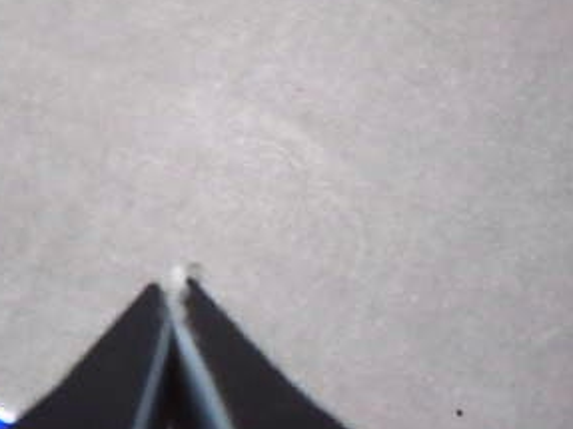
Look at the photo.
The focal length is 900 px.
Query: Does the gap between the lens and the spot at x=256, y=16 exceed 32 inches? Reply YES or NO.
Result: NO.
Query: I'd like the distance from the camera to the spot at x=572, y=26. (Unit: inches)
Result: 18.0 inches.
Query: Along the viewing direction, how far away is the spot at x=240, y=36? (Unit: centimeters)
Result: 46.5 centimeters.
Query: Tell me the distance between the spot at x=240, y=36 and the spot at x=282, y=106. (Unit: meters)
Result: 0.048 meters.
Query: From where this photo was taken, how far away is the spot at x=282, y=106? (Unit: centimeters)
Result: 44.9 centimeters.
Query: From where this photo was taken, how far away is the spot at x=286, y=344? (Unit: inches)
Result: 16.0 inches.
